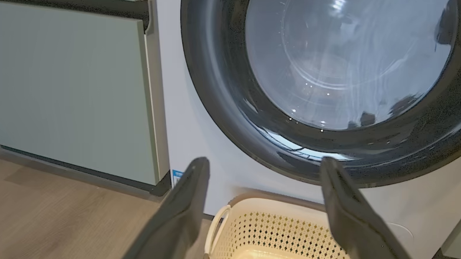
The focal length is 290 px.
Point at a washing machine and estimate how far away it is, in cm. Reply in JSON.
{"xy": [369, 35], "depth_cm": 41.4}
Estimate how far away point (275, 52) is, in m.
0.462
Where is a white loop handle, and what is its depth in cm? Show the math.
Pixel: (212, 236)
Edge pixels: (204, 253), (226, 204)
Apparent size = √((226 - 204)² + (253 - 204)²) = 54 px
True size ≈ 9.6 cm
Distance from the camera = focal length × true size / apparent size = 290 × 9.6 / 54 = 51.6 cm
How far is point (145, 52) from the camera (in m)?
0.500
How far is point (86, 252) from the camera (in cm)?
60.9
